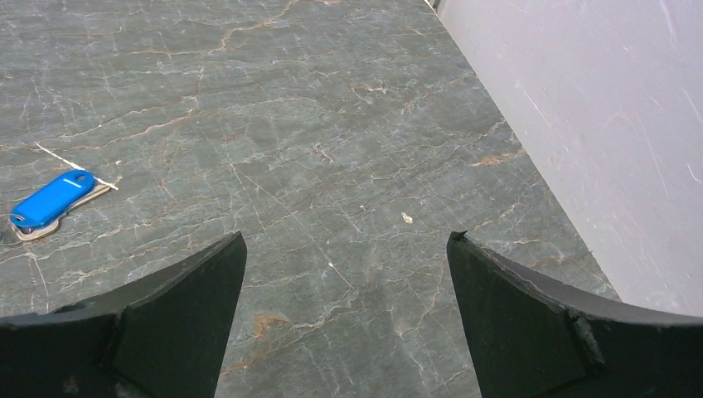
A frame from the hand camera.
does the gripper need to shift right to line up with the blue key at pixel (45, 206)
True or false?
False
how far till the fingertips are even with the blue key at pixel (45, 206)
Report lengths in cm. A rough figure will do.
5 centimetres
